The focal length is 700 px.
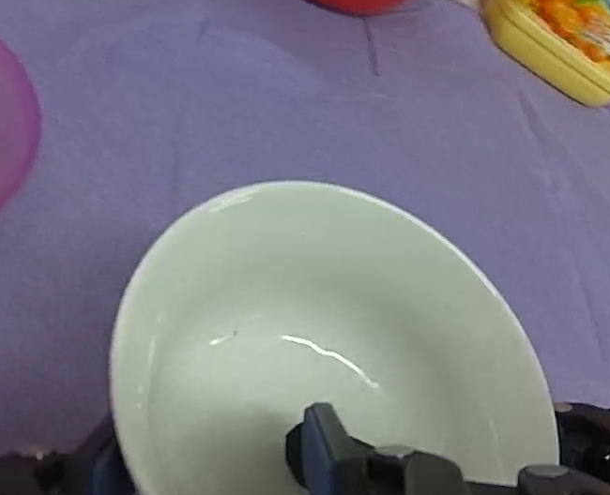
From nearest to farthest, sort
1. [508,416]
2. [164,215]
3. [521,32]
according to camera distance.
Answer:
[508,416]
[164,215]
[521,32]

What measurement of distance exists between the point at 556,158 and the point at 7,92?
1.233 feet

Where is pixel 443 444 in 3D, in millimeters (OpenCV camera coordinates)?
(37, 53, 180)

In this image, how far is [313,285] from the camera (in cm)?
18.7

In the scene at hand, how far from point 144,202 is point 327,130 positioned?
0.119 m

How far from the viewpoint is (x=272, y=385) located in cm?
17.7

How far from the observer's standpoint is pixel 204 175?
27.8cm

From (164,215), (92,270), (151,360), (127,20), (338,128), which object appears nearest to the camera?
(151,360)

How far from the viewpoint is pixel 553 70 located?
1.755ft

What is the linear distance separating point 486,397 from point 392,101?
24.6 centimetres

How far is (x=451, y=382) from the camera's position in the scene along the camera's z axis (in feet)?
0.605

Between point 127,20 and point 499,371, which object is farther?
point 127,20

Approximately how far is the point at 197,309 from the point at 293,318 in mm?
31

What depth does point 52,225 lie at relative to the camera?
0.227 metres

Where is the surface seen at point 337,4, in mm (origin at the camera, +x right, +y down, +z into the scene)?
(21, -150, 414)

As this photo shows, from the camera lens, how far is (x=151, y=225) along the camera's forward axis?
25.1 cm

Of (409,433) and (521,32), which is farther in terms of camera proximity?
(521,32)

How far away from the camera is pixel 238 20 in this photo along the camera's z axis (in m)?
0.360

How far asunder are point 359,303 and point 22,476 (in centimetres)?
11.6

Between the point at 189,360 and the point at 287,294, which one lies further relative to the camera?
the point at 287,294

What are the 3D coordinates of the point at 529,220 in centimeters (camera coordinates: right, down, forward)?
(13.2, -1.6, 39.6)

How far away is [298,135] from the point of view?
32.6cm
